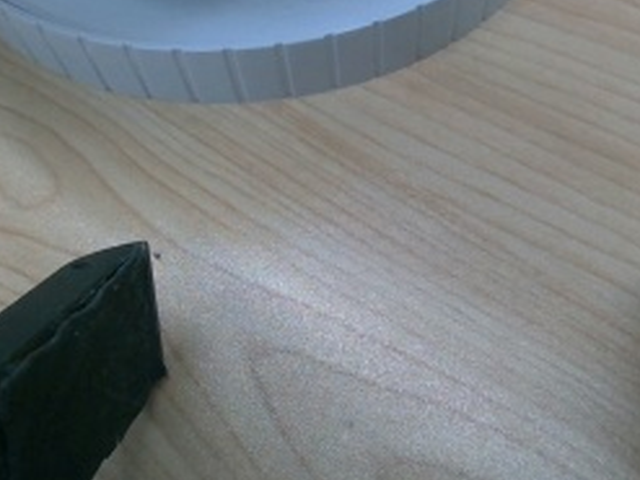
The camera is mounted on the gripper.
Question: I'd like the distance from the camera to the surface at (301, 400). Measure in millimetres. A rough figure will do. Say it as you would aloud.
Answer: Ninety-five millimetres

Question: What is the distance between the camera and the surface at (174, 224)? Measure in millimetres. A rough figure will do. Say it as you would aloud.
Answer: One hundred twelve millimetres

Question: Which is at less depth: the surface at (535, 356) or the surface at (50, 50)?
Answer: The surface at (535, 356)

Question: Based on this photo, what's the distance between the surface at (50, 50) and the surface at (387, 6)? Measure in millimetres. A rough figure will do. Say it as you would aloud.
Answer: Seventy-two millimetres

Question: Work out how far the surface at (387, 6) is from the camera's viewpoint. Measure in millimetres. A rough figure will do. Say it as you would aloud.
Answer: One hundred fourteen millimetres

